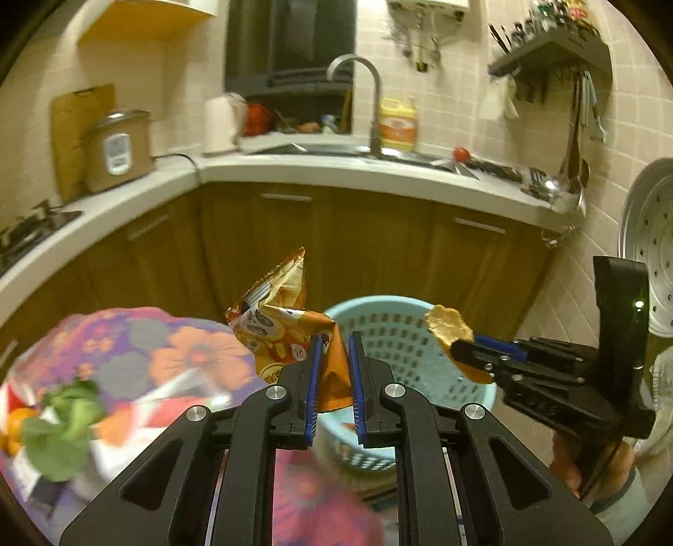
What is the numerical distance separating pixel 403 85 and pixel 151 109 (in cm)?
114.9

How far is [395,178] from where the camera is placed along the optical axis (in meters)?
0.540

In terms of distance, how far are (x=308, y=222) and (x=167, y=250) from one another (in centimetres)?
39.2

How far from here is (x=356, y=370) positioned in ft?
0.291

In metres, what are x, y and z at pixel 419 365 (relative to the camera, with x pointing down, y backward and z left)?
(0.163, -0.444, -0.154)

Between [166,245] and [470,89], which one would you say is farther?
[470,89]

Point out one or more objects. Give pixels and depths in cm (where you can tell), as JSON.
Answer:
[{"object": "bread", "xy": [448, 326], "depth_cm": 19.9}, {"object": "light blue perforated waste basket", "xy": [391, 336], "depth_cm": 44.9}, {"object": "floral cloth", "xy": [139, 353], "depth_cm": 22.5}, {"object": "crumpled orange snack wrapper", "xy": [282, 332]}]

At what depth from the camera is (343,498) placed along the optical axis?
0.146m

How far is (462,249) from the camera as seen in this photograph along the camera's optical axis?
598 mm

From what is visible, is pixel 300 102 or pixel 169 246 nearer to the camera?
pixel 169 246

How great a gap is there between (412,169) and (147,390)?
660mm

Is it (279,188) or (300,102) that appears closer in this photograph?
(279,188)

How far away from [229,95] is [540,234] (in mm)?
1062

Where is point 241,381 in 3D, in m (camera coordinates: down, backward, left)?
(0.099, -0.219, 0.090)

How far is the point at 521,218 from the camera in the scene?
1.619 feet

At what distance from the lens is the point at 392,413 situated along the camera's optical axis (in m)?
0.069

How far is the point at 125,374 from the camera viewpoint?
199 mm

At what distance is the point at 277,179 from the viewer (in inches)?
24.11
